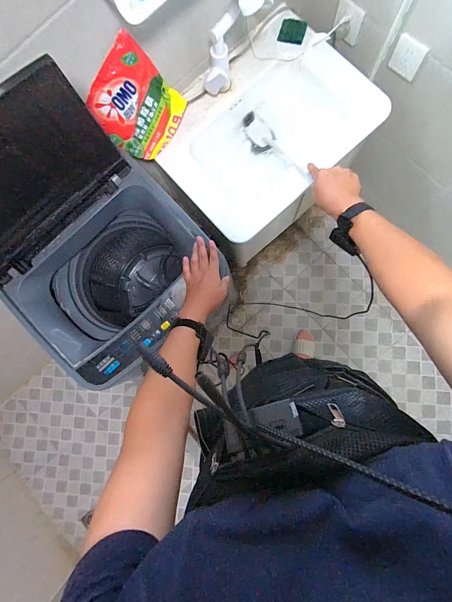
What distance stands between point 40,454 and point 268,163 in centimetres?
204.2

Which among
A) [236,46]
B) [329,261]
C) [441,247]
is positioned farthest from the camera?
[329,261]

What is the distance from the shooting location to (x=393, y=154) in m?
1.03

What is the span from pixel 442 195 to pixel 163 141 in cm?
99.1

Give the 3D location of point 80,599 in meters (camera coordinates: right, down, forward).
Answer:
(-0.111, 0.228, 0.219)

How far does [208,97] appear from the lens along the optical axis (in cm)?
86.6

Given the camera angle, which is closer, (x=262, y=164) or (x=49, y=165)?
(x=49, y=165)

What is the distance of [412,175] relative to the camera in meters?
1.05

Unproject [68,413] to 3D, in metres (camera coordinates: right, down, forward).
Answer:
(-0.956, 0.684, 1.741)

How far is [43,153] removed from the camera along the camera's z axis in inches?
22.59

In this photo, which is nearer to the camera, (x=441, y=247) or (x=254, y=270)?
(x=441, y=247)

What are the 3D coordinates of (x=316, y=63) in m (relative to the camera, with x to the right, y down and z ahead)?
(0.271, -0.709, 0.856)

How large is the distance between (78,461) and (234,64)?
2.11m

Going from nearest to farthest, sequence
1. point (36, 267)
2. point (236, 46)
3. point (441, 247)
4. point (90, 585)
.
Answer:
point (90, 585) < point (36, 267) < point (236, 46) < point (441, 247)

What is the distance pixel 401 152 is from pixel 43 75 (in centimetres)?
108.1

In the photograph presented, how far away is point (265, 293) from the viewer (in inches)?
64.94

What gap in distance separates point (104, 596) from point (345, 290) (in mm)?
1616

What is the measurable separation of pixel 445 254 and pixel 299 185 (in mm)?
733

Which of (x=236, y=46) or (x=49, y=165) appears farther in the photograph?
(x=236, y=46)

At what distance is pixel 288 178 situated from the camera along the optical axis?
0.92 meters

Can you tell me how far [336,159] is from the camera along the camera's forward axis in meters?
0.87

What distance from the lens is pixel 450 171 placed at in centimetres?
97.0

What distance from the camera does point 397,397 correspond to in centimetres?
156.3
